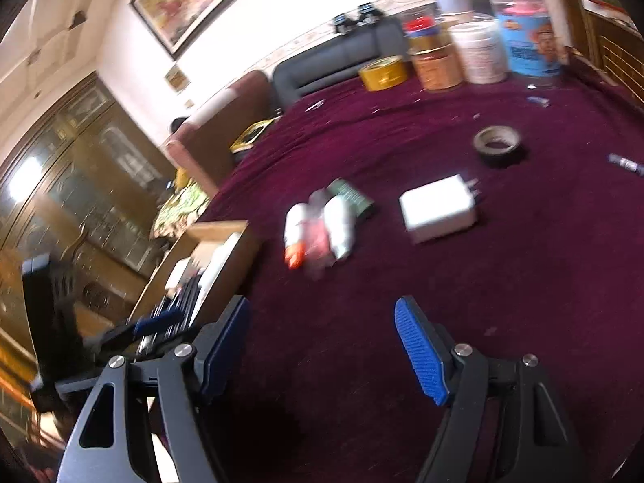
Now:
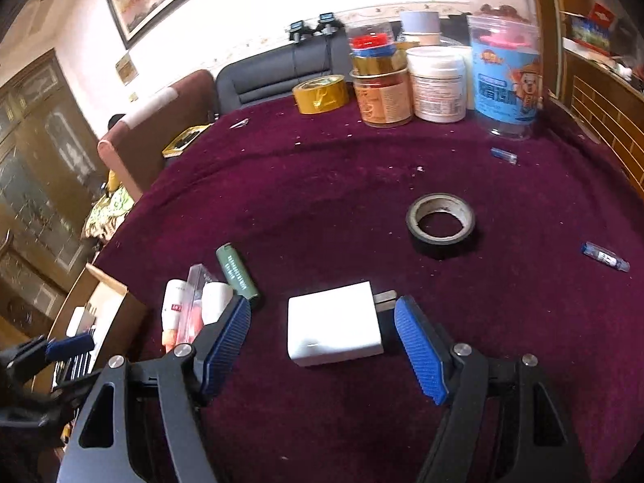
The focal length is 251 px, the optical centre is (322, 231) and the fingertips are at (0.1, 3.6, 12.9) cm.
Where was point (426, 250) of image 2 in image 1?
[490, 160]
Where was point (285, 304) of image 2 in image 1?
[397, 202]
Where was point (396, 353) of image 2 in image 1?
[483, 226]
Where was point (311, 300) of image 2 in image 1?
[417, 192]
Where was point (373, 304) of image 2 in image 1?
[463, 188]
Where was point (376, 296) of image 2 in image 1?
[466, 182]
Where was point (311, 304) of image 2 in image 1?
[419, 192]
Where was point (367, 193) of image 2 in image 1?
[441, 133]
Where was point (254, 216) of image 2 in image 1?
[354, 159]
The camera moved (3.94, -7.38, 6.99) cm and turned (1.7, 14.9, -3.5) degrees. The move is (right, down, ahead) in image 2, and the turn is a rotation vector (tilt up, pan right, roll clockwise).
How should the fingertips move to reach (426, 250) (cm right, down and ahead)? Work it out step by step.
Same point in image 1: (490, 160)
Lens distortion: too large to triangulate
Depth by eye ~ 18.3 cm
Right of the camera ~ 8.1 cm
Down from the camera ~ 1.4 cm
Offset = (right, down, depth) - fingertips = (8.1, 1.4, 18.3) - (0.1, 3.6, 12.9) = (8.0, -2.2, 5.4) cm
Between the fingers? no
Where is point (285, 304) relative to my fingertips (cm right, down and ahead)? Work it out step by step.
Same point in image 1: (397, 202)
Lens distortion: small
Corrected for the turn = (397, 202) rotated by (-1.7, -14.9, 3.5) degrees = (331, 213)
Shift in y = 213 - 304 = -91 px
Pixels from centre = 213 - 231 = -18 px
Depth = (focal length * move down - pixels from centre * move ahead) / shift = (251 * (-7.38) - (-18) * 6.99) / (-91) = (-1852.38 - (-125.82)) / (-91) = -1726.56 / (-91) = 19.0 cm
Right of the camera ~ -2.9 cm
Down from the camera ~ 5.6 cm
Offset = (right, down, depth) - fingertips = (-2.9, 5.6, 19.0) - (0.1, 3.6, 12.9) = (-3.0, 2.0, 6.1) cm
Between the fingers? no
